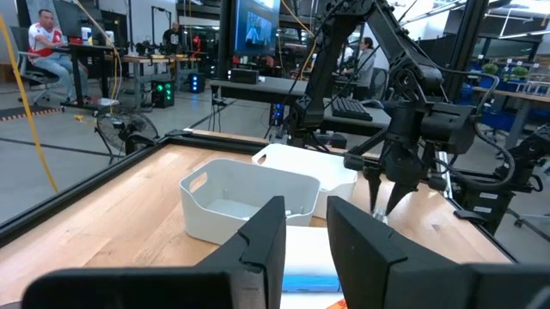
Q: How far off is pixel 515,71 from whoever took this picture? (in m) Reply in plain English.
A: It's about 3.54 meters away.
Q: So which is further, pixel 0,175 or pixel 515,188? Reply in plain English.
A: I'd go with pixel 0,175.
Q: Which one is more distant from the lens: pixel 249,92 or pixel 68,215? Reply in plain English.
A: It would be pixel 249,92.
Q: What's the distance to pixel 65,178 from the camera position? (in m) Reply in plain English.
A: 2.09 meters, roughly.
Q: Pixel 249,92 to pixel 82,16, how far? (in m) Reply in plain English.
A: About 3.67 meters, straight-line.
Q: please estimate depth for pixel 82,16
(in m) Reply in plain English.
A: Roughly 3.49 meters from the viewpoint.
